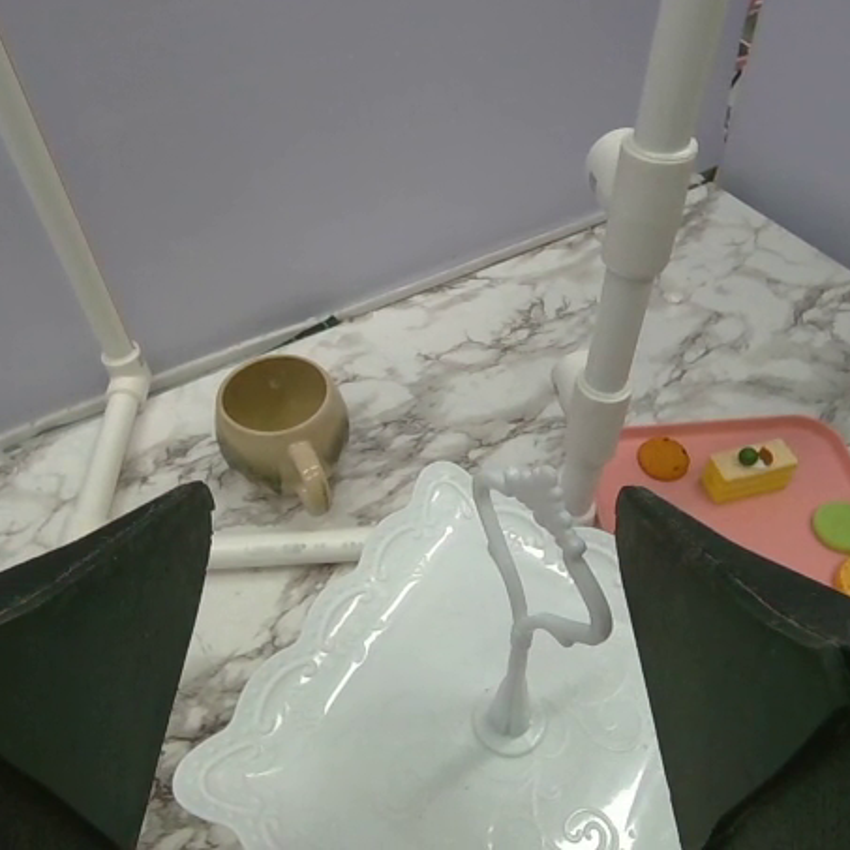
Operator: Going by the image alone, is the orange round at (661, 456) on the right or the left of the green round at (841, 526)?
A) right
B) left
Robot: B)
Operator: Which way should someone move the yellow cake slice so it appears centred left-to-right in the photo, with the camera unchanged?
A) right
B) left
Robot: B)
